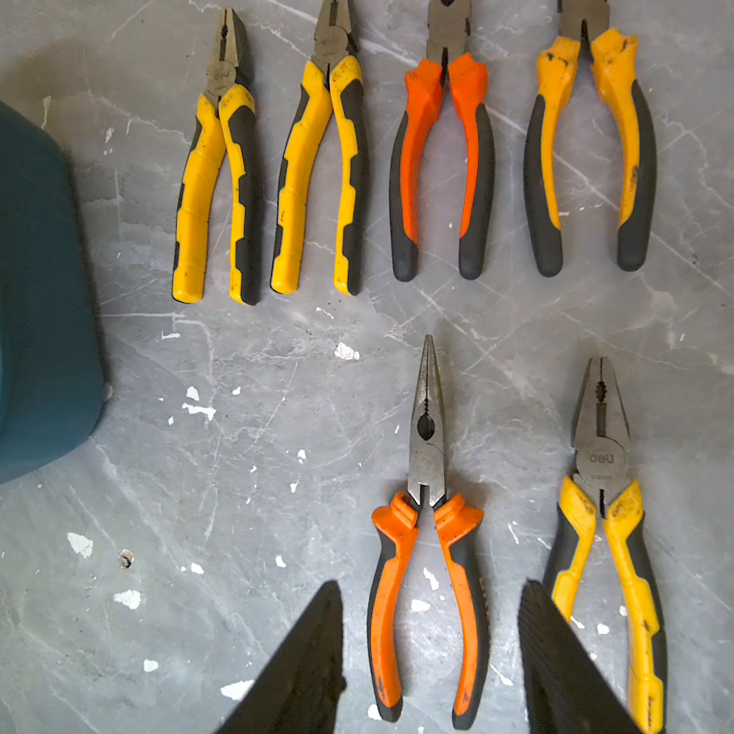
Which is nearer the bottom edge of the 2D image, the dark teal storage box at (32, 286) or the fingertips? the fingertips
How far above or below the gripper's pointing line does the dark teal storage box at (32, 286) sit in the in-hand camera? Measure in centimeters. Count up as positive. 2.5
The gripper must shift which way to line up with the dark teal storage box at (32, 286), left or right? left
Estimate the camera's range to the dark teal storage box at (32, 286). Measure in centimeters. 22.6
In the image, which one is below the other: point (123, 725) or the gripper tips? point (123, 725)
